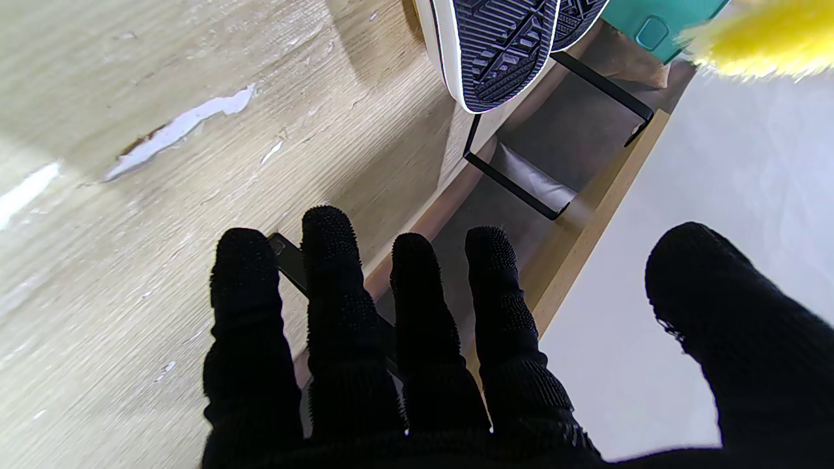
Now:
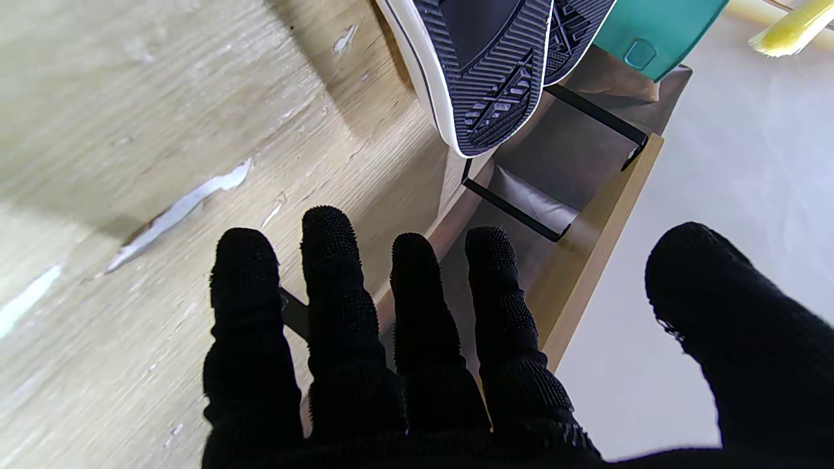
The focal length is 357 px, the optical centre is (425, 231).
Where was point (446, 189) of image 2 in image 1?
[447, 161]
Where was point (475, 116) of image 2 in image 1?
[483, 65]
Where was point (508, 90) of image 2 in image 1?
[518, 40]
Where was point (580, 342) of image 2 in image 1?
[570, 319]
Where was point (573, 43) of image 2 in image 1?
[586, 7]
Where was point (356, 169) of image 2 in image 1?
[358, 118]
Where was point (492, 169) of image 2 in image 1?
[494, 145]
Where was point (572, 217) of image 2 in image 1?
[570, 198]
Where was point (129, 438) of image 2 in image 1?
[121, 365]
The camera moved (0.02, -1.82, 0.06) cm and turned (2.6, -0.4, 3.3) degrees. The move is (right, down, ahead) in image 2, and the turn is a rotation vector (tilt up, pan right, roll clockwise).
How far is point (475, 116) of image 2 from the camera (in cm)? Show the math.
Same point in image 1: (483, 65)
Lens distortion: small
Without the rotation = (483, 65) rotated by (-2.6, 0.4, -3.3) degrees = (475, 81)
Shift in y = 81 - 116 = -35 px
Pixels from centre = 81 - 231 = -150 px
Depth = (focal length * move down - pixels from centre * move ahead) / shift = (357 * (-1.82) - (-150) * 0.06) / (-35) = (-649.74 - (-9)) / (-35) = -640.74 / (-35) = 18.3 cm
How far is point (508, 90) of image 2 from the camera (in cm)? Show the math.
Same point in image 1: (518, 40)
Lens distortion: small
Without the rotation = (518, 40) rotated by (-2.6, 0.4, -3.3) degrees = (508, 55)
Shift in y = 55 - 90 = -35 px
Pixels from centre = 55 - 231 = -176 px
Depth = (focal length * move down - pixels from centre * move ahead) / shift = (357 * (-1.82) - (-176) * 0.06) / (-35) = (-649.74 - (-10.56)) / (-35) = -639.18 / (-35) = 18.3 cm
